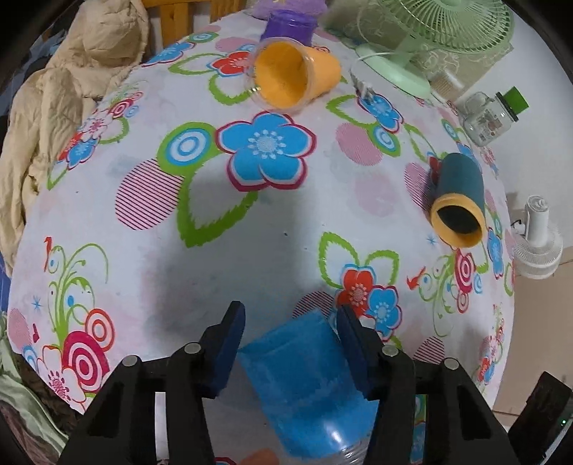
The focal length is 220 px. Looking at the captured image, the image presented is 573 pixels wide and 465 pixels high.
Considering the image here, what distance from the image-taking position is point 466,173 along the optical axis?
17.1 cm

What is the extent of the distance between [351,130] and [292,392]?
0.765 ft

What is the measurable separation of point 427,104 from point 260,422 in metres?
0.514

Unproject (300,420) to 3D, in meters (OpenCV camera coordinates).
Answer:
(0.006, 0.087, 0.087)

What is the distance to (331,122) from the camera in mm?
197

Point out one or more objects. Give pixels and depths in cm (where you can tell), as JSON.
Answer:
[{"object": "purple cup", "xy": [288, 23]}, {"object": "green fan", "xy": [429, 32]}, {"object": "flowered table", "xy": [178, 250], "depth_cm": 13.7}, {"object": "blue cup", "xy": [304, 379], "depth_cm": 9.9}, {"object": "glass jar", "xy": [491, 114]}, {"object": "orange cup", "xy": [294, 77], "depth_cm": 18.5}]

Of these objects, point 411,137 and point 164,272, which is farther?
point 411,137

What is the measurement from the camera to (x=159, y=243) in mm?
135

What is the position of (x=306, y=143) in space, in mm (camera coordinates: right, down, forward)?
(16, -96, 182)

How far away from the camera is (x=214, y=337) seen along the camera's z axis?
83 millimetres

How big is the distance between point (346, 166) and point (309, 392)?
7.09 inches

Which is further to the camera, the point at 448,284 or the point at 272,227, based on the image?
the point at 448,284

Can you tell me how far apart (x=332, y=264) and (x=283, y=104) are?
0.522 feet

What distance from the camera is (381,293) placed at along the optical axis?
0.167 metres

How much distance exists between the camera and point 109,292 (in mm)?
116

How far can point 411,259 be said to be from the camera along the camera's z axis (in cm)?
18.2

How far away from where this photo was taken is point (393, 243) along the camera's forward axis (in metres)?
0.181
